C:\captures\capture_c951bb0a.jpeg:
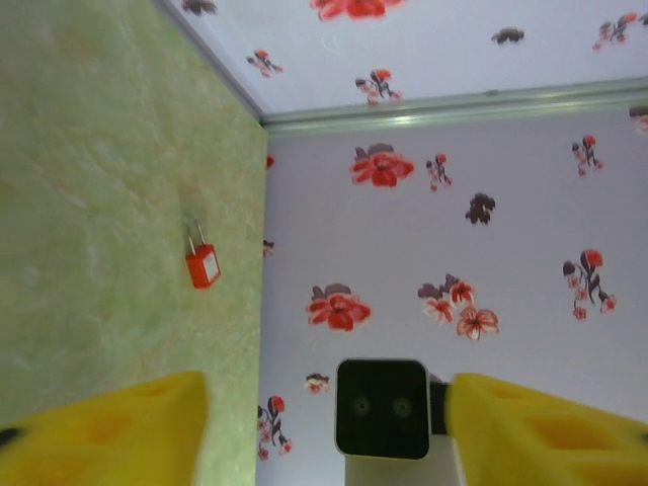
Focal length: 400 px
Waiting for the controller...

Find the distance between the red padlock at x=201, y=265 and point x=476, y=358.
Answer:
0.481 m
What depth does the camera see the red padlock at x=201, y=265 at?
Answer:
0.489 m
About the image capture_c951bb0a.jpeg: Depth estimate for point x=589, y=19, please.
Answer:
0.514 m
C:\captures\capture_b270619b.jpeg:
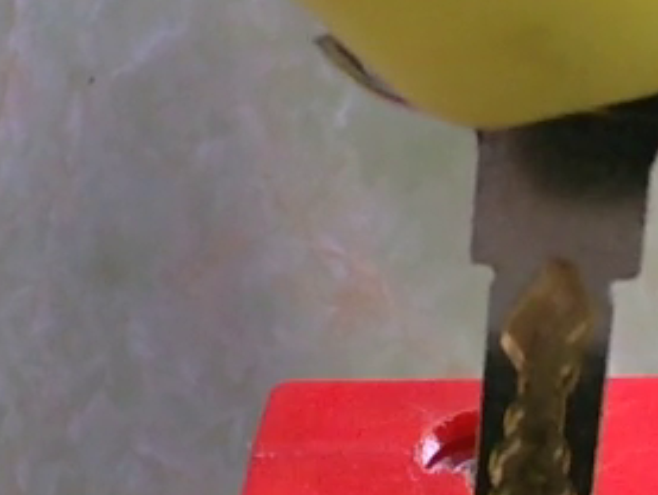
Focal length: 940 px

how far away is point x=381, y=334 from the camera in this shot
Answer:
0.344 m
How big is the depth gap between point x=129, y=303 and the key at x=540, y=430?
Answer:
0.346 m
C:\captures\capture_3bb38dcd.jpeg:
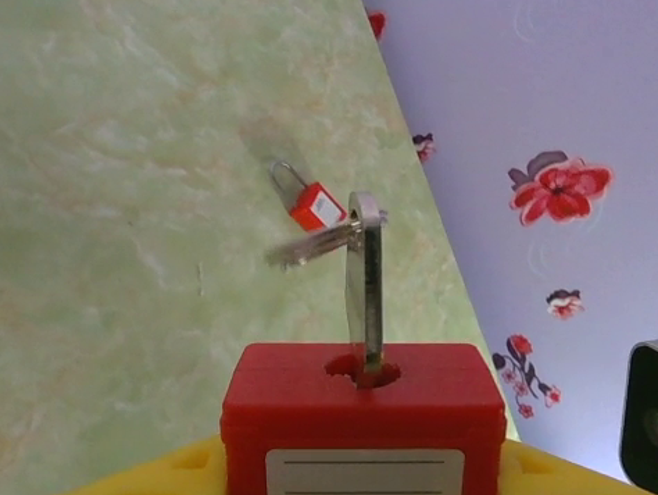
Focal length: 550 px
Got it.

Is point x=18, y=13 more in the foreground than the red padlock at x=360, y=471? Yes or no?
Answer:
no
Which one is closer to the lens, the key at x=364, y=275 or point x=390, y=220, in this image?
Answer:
the key at x=364, y=275
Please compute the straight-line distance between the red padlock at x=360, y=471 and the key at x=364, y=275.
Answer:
0.026 m
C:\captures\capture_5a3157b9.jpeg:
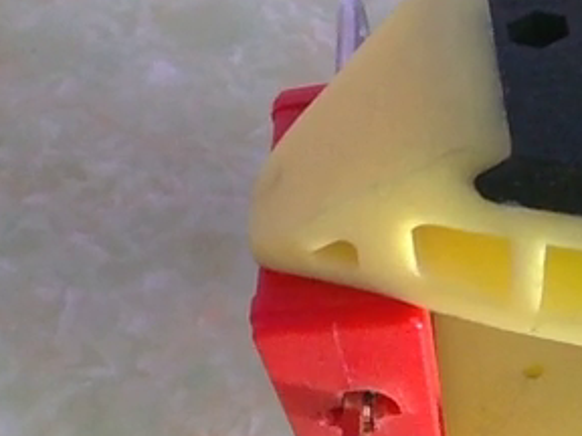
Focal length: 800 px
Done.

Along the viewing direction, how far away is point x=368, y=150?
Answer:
0.082 m
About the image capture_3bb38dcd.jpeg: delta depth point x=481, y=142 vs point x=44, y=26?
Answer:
0.290 m
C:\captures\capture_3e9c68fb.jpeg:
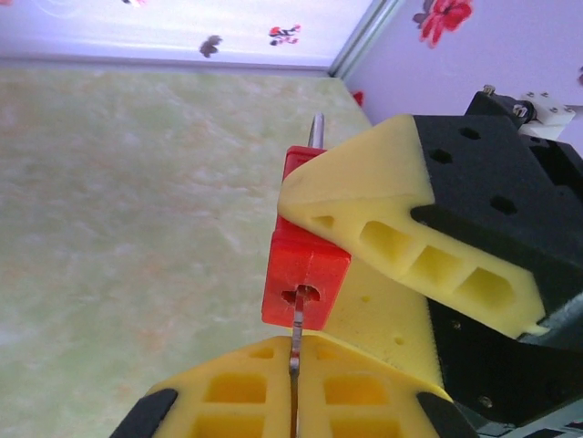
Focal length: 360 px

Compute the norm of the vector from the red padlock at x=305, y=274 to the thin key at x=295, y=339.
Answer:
0.017 m
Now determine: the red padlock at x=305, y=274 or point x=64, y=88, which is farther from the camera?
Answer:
point x=64, y=88
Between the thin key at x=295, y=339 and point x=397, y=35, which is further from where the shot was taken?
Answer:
point x=397, y=35
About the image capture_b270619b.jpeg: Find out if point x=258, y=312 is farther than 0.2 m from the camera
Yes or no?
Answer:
yes
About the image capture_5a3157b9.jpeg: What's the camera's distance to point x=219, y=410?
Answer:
0.383 m
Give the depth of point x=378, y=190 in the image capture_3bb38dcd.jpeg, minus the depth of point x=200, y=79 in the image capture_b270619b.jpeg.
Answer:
0.214 m
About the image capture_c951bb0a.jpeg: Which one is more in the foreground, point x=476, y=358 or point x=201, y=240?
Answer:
point x=201, y=240
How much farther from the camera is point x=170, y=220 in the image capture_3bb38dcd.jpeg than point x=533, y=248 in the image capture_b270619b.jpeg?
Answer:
0.364 m
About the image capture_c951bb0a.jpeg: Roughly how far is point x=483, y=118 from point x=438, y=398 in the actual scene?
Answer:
0.662 m
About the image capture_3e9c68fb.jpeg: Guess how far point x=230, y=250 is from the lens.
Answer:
0.429 m
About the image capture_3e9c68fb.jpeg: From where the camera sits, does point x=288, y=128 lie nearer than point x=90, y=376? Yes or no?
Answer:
no
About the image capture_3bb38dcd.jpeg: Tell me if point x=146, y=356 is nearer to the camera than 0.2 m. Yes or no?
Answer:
no
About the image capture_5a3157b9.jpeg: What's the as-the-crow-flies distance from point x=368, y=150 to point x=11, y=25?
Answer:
0.476 m
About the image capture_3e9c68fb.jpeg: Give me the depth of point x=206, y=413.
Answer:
0.058 m
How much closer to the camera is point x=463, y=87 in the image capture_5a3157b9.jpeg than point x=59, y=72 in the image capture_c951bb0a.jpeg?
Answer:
0.240 m
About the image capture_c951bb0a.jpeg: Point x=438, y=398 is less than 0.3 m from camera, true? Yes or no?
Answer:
yes
